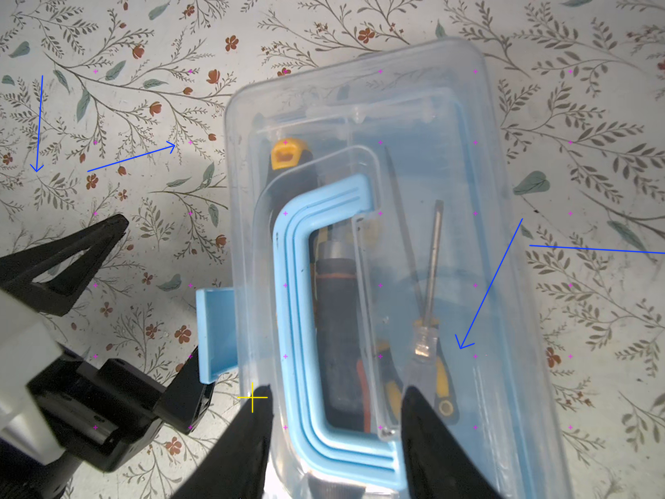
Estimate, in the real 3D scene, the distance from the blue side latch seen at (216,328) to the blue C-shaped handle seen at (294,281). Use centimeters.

5.9 cm

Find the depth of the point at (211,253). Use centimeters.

28.3 cm

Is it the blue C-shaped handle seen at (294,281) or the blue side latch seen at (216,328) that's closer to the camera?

the blue C-shaped handle

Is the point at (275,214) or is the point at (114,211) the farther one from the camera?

the point at (114,211)

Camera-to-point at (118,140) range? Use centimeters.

31.7 cm

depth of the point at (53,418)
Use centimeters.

14.1 cm

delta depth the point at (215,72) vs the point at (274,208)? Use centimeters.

15.6 cm

